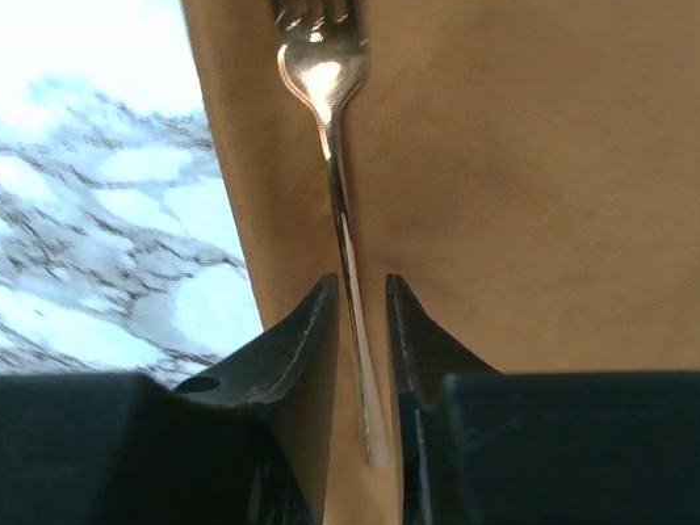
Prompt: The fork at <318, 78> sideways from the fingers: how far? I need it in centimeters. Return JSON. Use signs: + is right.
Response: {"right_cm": -1.1}

